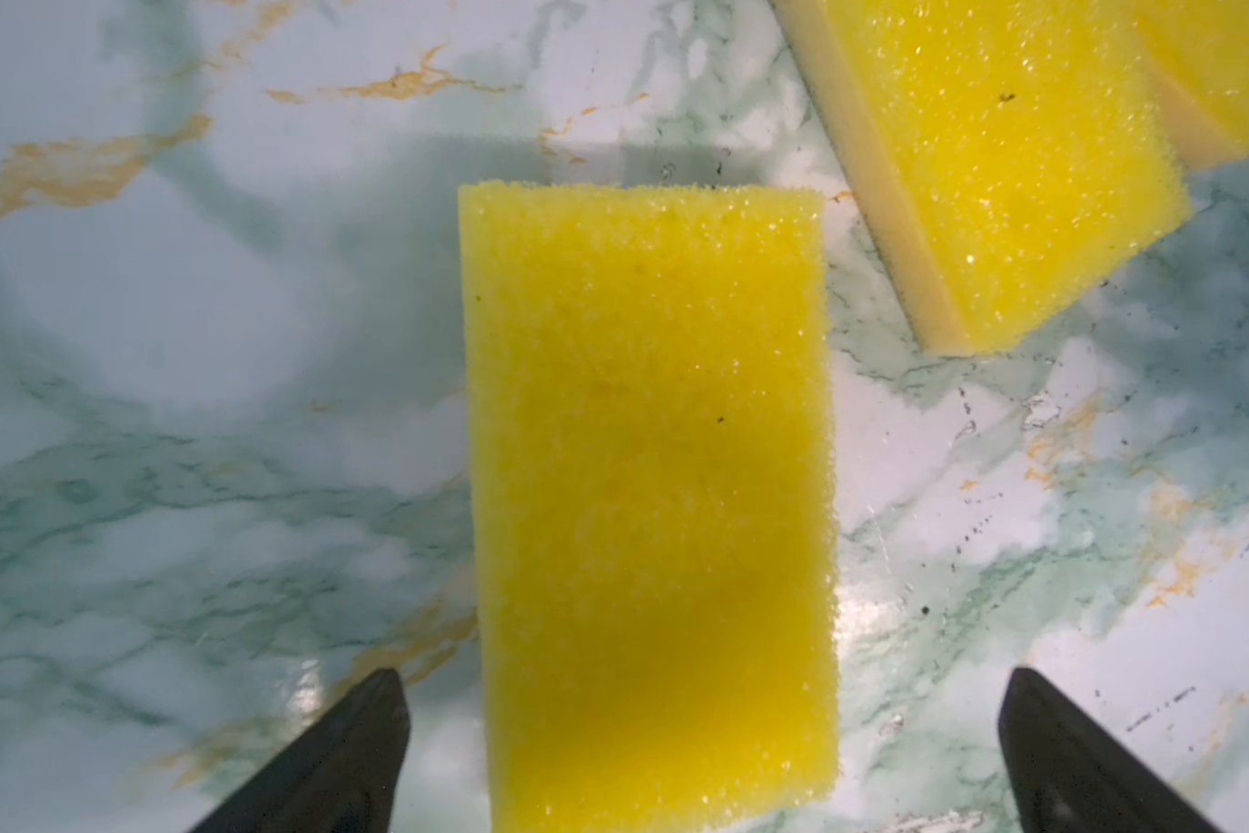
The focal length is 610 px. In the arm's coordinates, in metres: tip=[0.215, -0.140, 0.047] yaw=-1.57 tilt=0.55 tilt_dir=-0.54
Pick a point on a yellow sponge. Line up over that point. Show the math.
Yellow sponge: pixel (649, 506)
Where the gripper would land: (662, 644)
Gap right in the image ≈ -0.003 m
Gap up in the image ≈ 0.024 m
Image right, in the arm's axes = (cos(yaw), sin(yaw)) = (cos(-1.57), sin(-1.57)) = (0.001, -1.000)
Image up, in the arm's axes = (-sin(yaw), cos(yaw)) = (1.000, 0.001)
Move = gap right × image right + gap up × image up = -0.003 × (0.001, -1.000) + 0.024 × (1.000, 0.001) = (0.024, 0.003) m
Goal = tip + move = (0.215, -0.140) + (0.024, 0.003) = (0.239, -0.137) m
Length of the move = √(0.024² + 0.003²) = 0.024 m
Lined up before the move (within 0.02 m)? 0.024 ≥ 0.02, so no
